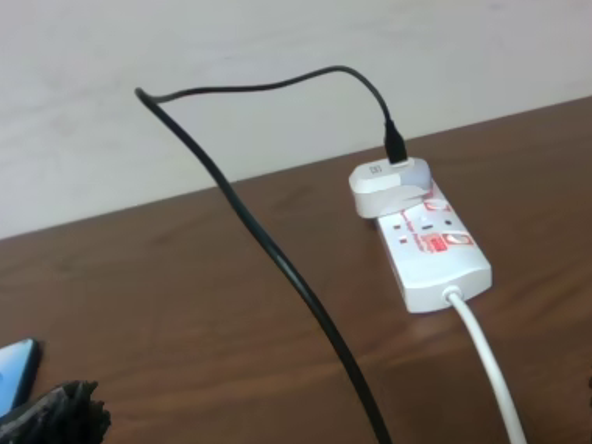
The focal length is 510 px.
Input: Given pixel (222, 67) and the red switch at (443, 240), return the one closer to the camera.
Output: red switch at (443, 240)
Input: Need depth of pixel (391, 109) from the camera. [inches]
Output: 23.8
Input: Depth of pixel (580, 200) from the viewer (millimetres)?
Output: 421
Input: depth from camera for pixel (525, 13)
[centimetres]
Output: 56.2
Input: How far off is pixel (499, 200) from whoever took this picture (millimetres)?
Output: 453
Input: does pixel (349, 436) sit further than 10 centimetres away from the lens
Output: Yes.
